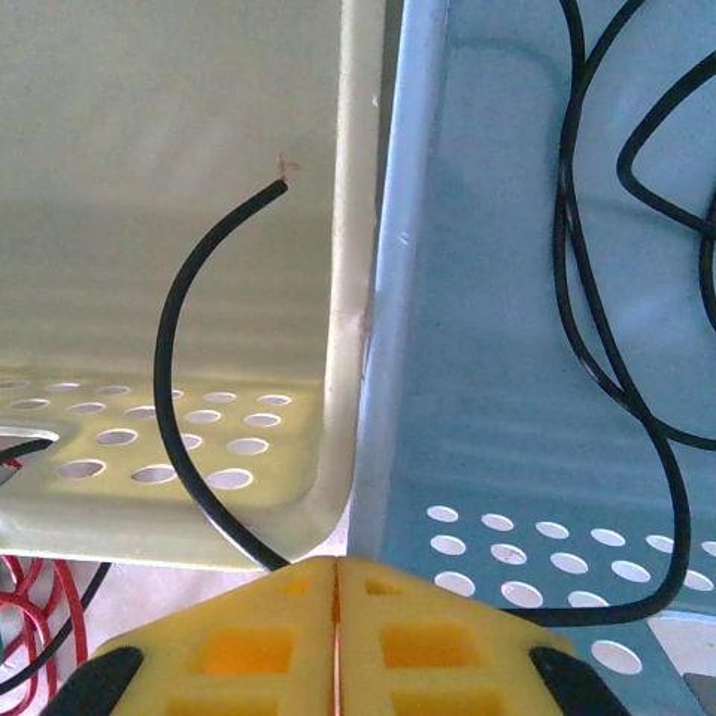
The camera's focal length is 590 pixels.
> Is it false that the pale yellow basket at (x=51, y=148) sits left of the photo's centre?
no
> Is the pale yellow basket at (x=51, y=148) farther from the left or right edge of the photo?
right
